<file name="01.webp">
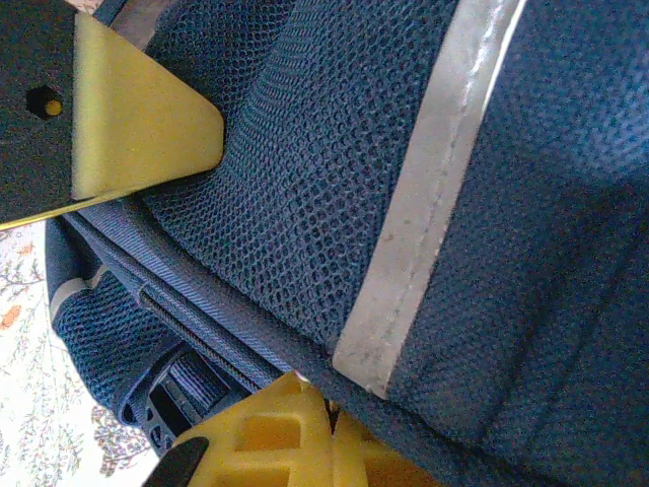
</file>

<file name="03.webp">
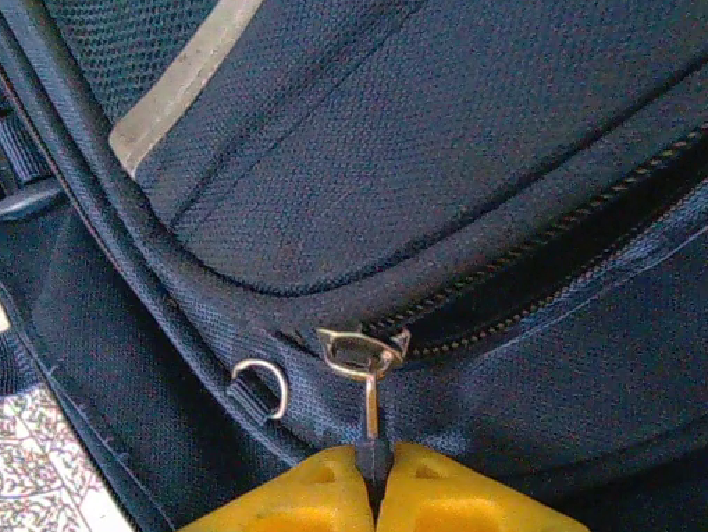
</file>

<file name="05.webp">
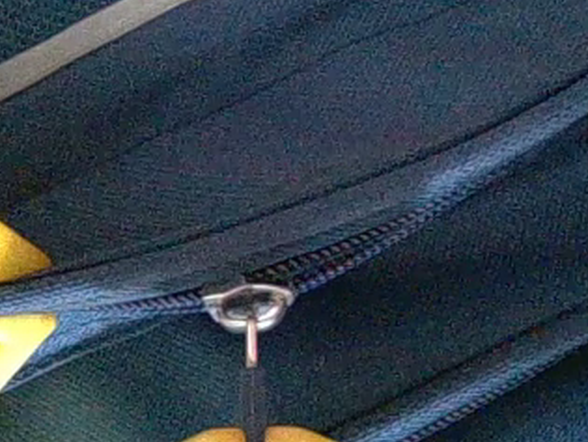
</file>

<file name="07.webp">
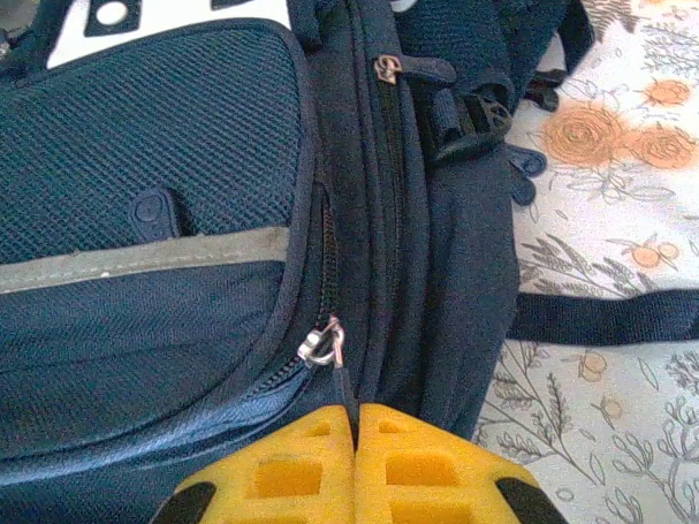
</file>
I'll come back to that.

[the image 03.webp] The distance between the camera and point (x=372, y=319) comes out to 0.084 metres.
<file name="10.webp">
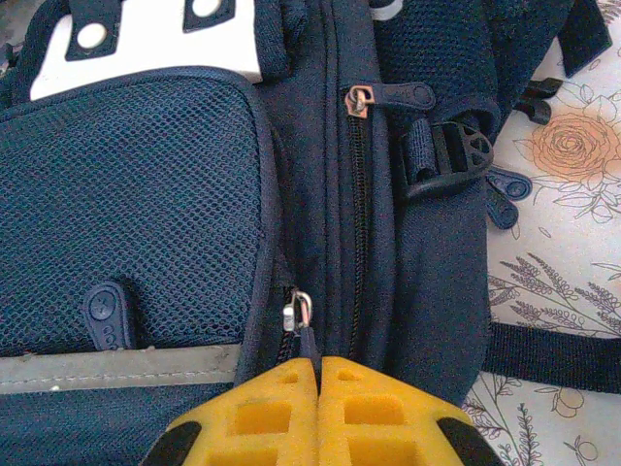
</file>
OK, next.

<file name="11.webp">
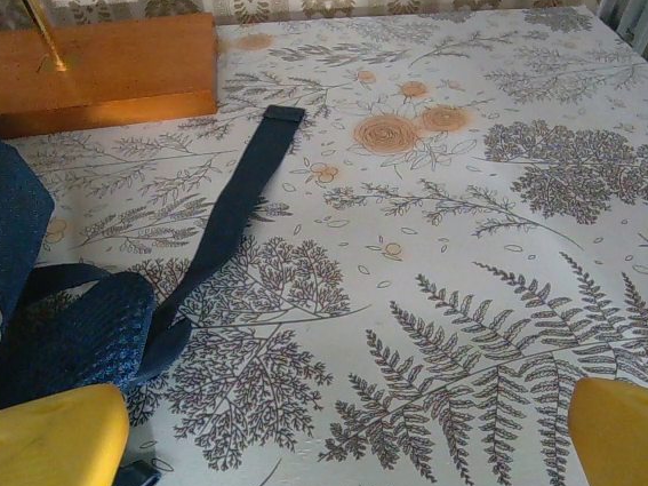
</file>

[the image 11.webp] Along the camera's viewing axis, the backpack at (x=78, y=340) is 0.149 metres out.
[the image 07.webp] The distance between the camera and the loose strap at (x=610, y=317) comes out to 0.207 metres.
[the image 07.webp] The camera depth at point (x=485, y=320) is 0.138 metres.
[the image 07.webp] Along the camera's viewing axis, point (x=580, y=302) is 0.212 metres out.
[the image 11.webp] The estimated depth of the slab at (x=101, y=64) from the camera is 0.313 metres.
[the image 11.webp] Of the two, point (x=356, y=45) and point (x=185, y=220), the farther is point (x=356, y=45).
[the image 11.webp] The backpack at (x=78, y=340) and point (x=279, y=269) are 0.090 metres apart.
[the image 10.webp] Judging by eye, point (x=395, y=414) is 0.070 metres from the camera.
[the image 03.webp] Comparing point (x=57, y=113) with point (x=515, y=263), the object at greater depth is point (x=57, y=113).
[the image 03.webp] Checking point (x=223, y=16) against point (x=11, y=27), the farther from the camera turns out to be point (x=11, y=27).
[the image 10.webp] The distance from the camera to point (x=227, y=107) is 0.124 metres.
